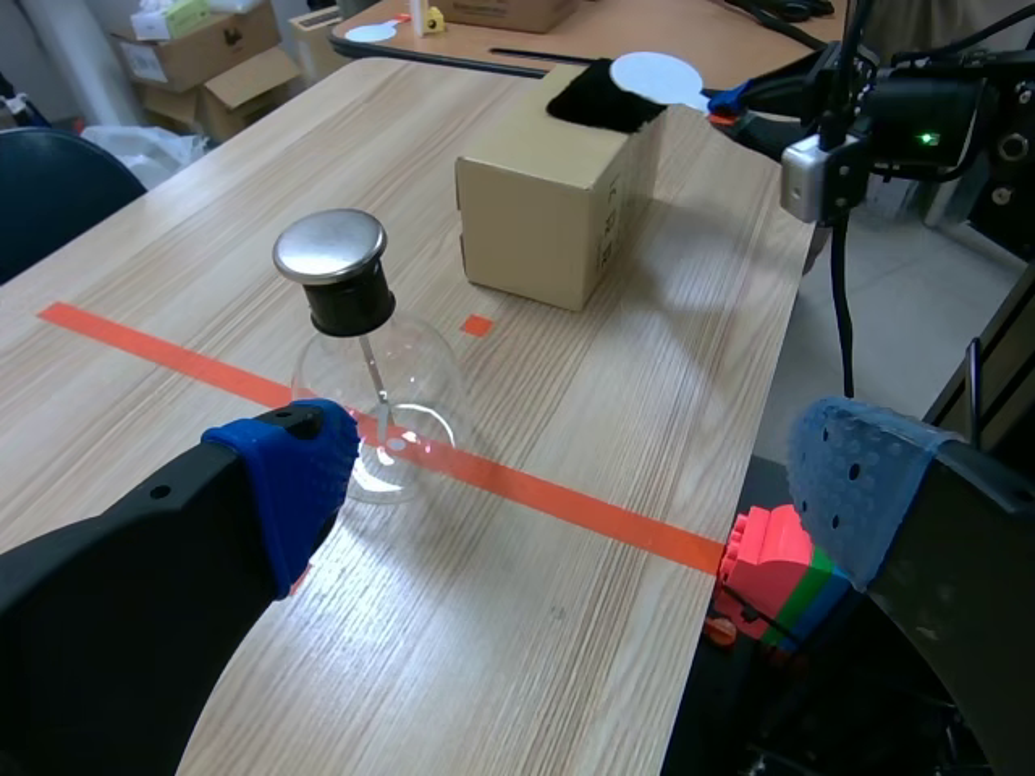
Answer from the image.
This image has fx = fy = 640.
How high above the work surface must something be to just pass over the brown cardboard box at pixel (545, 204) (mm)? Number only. 105
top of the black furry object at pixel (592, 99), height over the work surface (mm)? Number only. 115
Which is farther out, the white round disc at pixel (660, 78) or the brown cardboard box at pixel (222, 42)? brown cardboard box
